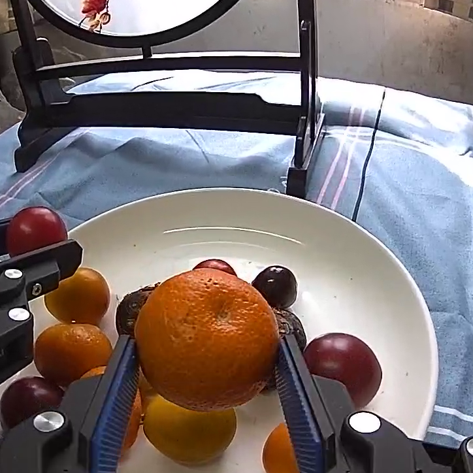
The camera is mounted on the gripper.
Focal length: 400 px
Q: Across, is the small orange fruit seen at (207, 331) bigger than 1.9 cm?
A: yep
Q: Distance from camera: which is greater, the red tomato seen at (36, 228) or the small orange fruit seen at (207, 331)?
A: the red tomato
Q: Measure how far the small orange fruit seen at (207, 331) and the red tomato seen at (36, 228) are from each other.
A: roughly 10.5 cm
